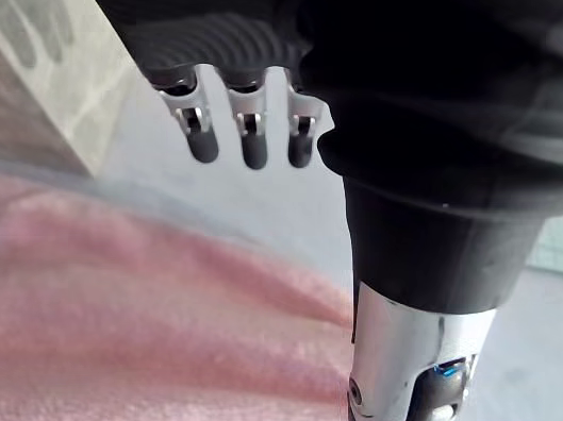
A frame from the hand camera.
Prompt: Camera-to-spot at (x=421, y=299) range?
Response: ~6.5 cm.

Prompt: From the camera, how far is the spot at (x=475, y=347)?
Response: ~7.1 cm.

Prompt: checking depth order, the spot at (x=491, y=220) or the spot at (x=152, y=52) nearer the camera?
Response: The spot at (x=491, y=220).

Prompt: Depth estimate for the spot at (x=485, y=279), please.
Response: ~6.1 cm.

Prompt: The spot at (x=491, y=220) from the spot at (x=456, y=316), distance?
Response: ~2.3 cm.

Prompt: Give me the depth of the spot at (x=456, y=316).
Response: ~6.5 cm.

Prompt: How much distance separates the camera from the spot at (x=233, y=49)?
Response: ~10.3 cm.

